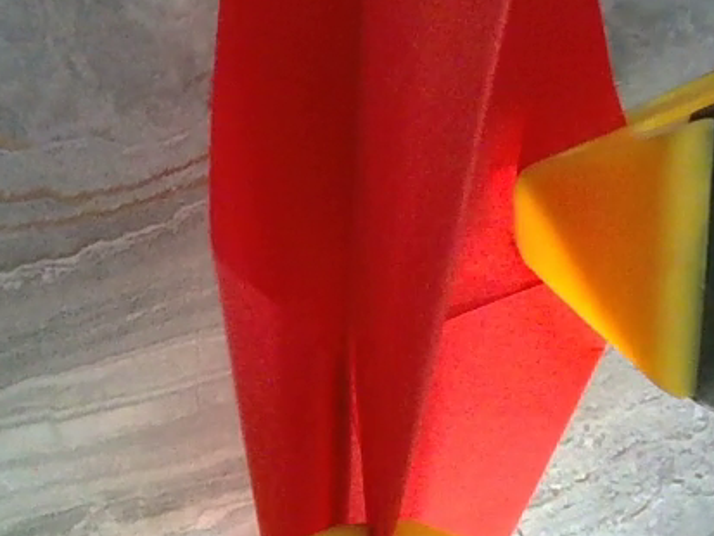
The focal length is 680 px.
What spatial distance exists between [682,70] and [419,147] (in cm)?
7.5

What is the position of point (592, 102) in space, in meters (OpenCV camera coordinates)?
(0.044, -0.031, 0.127)

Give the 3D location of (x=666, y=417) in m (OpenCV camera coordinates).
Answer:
(0.070, 0.034, 0.150)

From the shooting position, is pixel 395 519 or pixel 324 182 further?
pixel 324 182

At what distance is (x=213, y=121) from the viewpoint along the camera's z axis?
101mm

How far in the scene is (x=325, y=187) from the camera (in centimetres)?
10.7

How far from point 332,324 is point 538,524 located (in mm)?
67

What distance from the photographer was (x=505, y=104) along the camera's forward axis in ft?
0.391

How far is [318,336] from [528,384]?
0.148ft

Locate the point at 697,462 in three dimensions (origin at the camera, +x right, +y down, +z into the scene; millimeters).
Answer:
(81, 46, 157)

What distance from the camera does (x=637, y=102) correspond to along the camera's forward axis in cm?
13.5

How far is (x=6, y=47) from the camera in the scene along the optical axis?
0.089m

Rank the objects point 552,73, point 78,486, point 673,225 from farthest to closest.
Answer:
point 552,73
point 78,486
point 673,225

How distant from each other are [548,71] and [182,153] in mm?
66

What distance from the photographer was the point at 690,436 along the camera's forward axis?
0.507ft

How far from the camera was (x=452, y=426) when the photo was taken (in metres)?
0.124

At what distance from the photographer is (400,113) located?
0.099 meters

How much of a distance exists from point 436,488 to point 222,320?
0.174 ft

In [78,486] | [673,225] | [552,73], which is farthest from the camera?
[552,73]

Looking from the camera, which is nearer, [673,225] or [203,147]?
[673,225]

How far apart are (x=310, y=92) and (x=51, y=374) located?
56 millimetres

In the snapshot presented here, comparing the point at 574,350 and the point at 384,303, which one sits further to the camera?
the point at 574,350

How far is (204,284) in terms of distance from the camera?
10.4 centimetres
